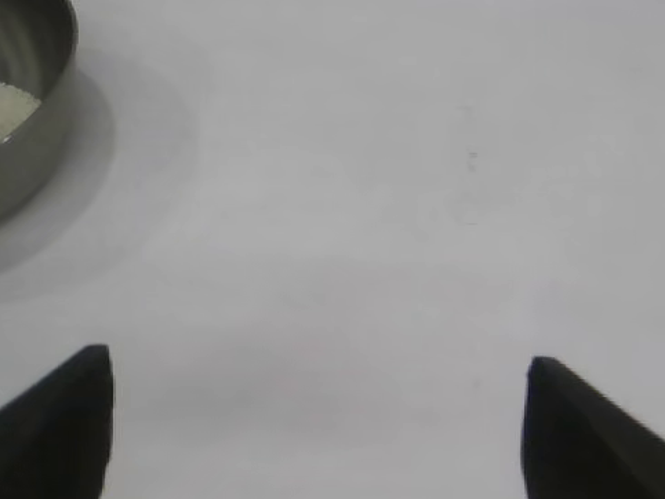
| closer to camera (pixel 224,146 vs pixel 123,6) | Pixel 224,146. |
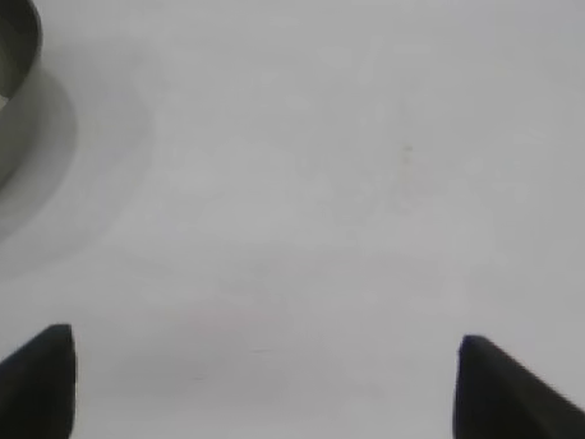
| closer to camera (pixel 354,77 vs pixel 374,225) | Pixel 374,225. |
